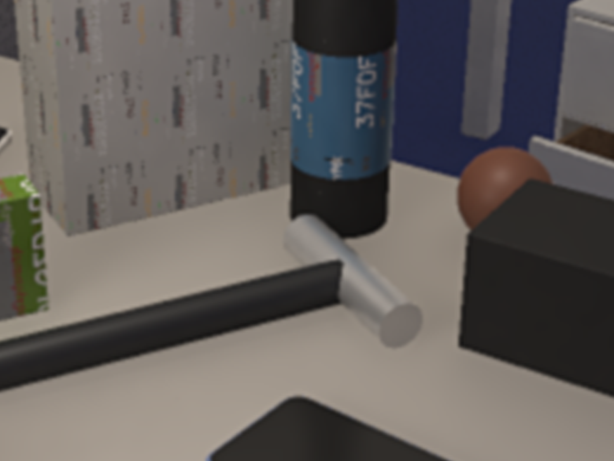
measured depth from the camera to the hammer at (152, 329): 0.771 m.
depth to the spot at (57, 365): 0.751 m.
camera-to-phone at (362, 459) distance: 0.696 m.
